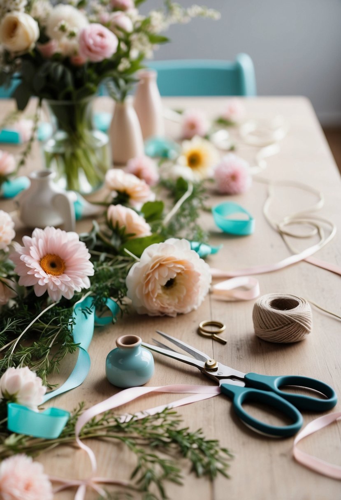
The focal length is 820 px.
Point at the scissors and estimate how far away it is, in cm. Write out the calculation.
Position in the image: (254, 388)
Edges: (142, 343), (328, 409)
Apparent span = √((328 − 142)² + (409 − 343)²) = 197 px
Actual span ≈ 22.1 cm
Depth = focal length × actual span / apparent span = 820 × 22.1 / 197 = 92.0 cm
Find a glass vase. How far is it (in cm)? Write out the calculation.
Position in the image: (76, 146)
Edges: (66, 101), (86, 193)
Apparent span = √((86 − 66)² + (193 − 101)²) = 94 px
Actual span ≈ 15.6 cm
Depth = focal length × actual span / apparent span = 820 × 15.6 / 94 = 136.1 cm
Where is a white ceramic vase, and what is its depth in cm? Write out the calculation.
Position in the image: (125, 133)
Edges: (125, 164), (126, 98)
Apparent span = √((126 − 125)² + (164 − 98)²) = 66 px
Actual span ≈ 12.1 cm
Depth = focal length × actual span / apparent span = 820 × 12.1 / 66 = 150.3 cm
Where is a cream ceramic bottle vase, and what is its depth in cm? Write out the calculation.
Position in the image: (149, 105)
Edges: (145, 70), (152, 136)
Apparent span = √((152 − 145)² + (136 − 70)²) = 66 px
Actual span ≈ 12.9 cm
Depth = focal length × actual span / apparent span = 820 × 12.9 / 66 = 160.3 cm
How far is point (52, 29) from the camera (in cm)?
123.9
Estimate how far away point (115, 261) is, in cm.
114.2
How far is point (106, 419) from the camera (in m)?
0.889
